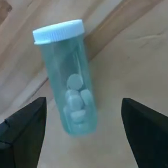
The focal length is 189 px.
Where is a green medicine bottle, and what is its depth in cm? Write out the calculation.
Position in the image: (70, 78)
Edges: (50, 84), (89, 75)
Size in the image = sqrt((89 - 50)**2 + (84 - 75)**2) = 40 px
True size ~ 2.5 cm
Depth = focal length * true size / size in the image = 189 * 2.5 / 40 = 11.8 cm
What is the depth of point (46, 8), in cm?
11.4
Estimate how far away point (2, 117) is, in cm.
14.7
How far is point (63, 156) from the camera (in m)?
0.150
